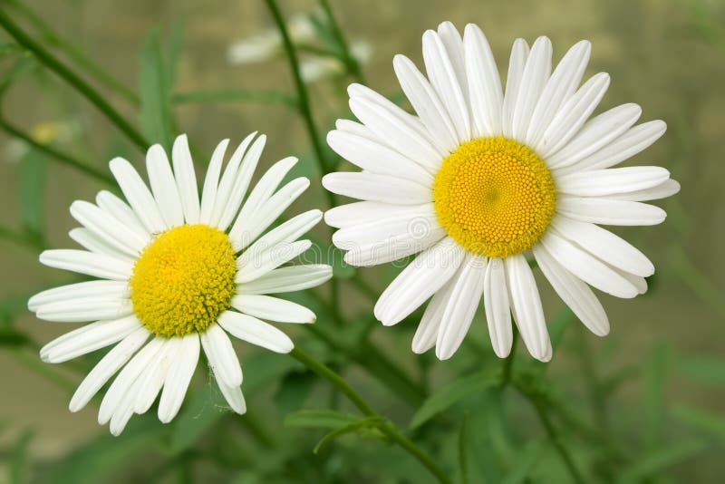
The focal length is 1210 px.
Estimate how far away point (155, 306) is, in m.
0.179
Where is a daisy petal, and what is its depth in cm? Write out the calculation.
Position in the image: (482, 83)
Edges: (472, 24), (490, 135)
Size in the image = sqrt((490 - 472)^2 + (135 - 24)^2) = 112 px
Actual size ≈ 1.6 cm
Distance from the camera = focal length * actual size / size in the image = 1210 * 1.6 / 112 = 17.3 cm
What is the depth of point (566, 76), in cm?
17.4
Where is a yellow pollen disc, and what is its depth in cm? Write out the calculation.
Position in the image: (494, 197)
Edges: (443, 163), (545, 229)
Size in the image = sqrt((545 - 443)^2 + (229 - 163)^2) = 121 px
Actual size ≈ 1.8 cm
Distance from the camera = focal length * actual size / size in the image = 1210 * 1.8 / 121 = 18.0 cm
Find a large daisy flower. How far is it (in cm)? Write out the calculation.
Position in the image: (494, 190)
Edges: (328, 141), (660, 220)
Size in the image = sqrt((660 - 328)^2 + (220 - 141)^2) = 341 px
Actual size ≈ 5.0 cm
Distance from the camera = focal length * actual size / size in the image = 1210 * 5.0 / 341 = 17.7 cm
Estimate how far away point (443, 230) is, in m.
0.179
